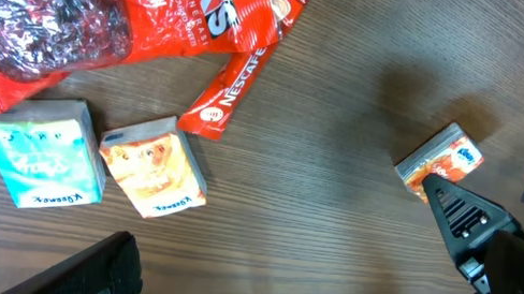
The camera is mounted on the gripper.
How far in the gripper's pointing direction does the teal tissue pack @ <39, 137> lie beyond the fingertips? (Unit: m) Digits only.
0.108
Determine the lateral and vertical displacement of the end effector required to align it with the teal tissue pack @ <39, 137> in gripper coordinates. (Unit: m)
left by 0.161 and down by 0.023
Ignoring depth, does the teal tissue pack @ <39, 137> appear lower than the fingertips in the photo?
no
